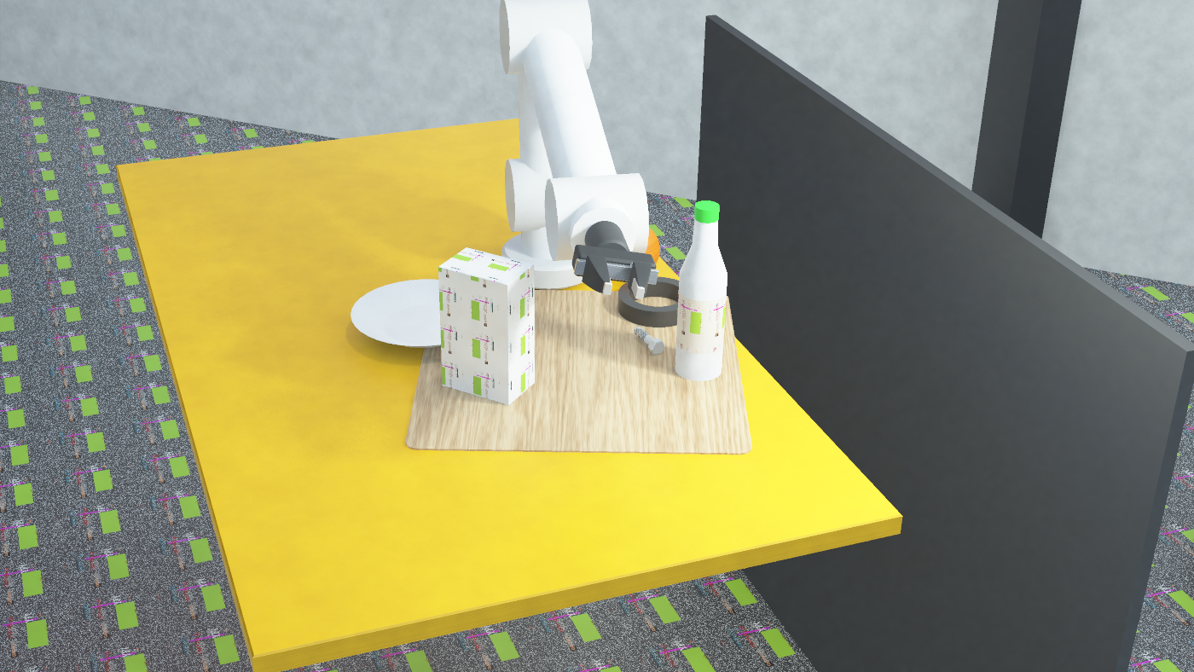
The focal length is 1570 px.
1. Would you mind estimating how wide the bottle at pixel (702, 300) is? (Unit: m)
From the image, the width of the bottle at pixel (702, 300) is estimated at 0.06 m.
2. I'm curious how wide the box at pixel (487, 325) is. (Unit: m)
The width across the box at pixel (487, 325) works out to 0.12 m.
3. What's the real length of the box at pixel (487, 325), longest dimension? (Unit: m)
The longest visible dimension of the box at pixel (487, 325) is 0.18 m.
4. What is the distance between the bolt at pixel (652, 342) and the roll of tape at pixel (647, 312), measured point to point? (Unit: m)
Straight-line distance, the bolt at pixel (652, 342) to the roll of tape at pixel (647, 312): 0.07 m.
